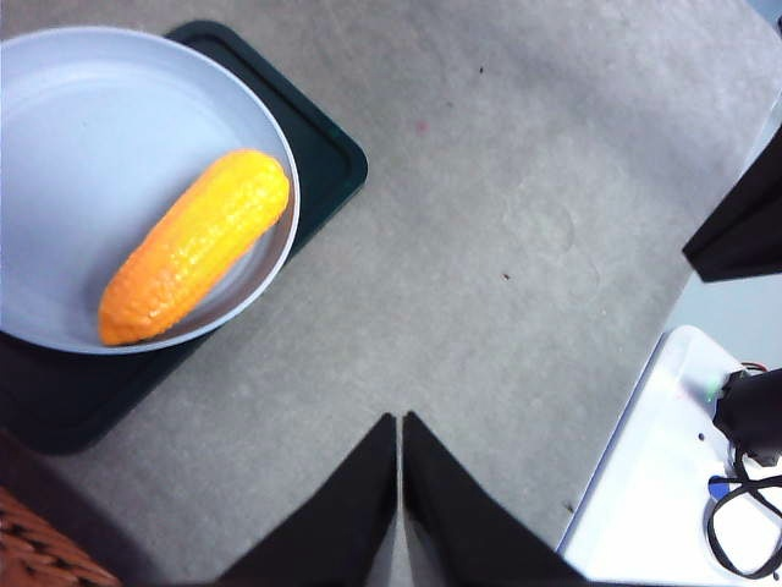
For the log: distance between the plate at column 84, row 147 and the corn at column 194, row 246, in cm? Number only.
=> 11.2
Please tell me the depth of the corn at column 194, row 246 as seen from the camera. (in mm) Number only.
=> 292
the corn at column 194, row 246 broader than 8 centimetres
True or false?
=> False
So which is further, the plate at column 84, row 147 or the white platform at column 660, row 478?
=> white platform
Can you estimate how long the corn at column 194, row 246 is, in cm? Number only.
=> 13.5
